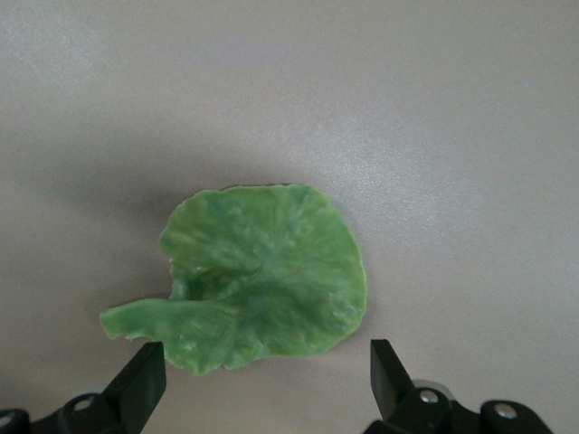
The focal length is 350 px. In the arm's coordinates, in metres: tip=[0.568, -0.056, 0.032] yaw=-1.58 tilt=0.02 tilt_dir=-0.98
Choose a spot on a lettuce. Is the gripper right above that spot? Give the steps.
Lettuce: at (262, 289)
Where the gripper would land: (270, 318)
Gap right in the image: about -0.004 m
Gap up in the image: about 0.017 m
Image right, in the arm's axes = (cos(yaw), sin(yaw)) = (cos(-1.58), sin(-1.58)) = (-0.009, -1.000)
Image up, in the arm's axes = (-sin(yaw), cos(yaw)) = (1.000, -0.009)
Move = gap right * image right + gap up * image up = -0.004 * (-0.009, -1.000) + 0.017 * (1.000, -0.009) = (0.017, 0.004) m
Goal = tip + move = (0.568, -0.056) + (0.017, 0.004) = (0.585, -0.052) m
Length of the move = sqrt(0.017^2 + 0.004^2) = 0.017 m
Lined up (within 0.02 m)? 0.017 < 0.02, so yes
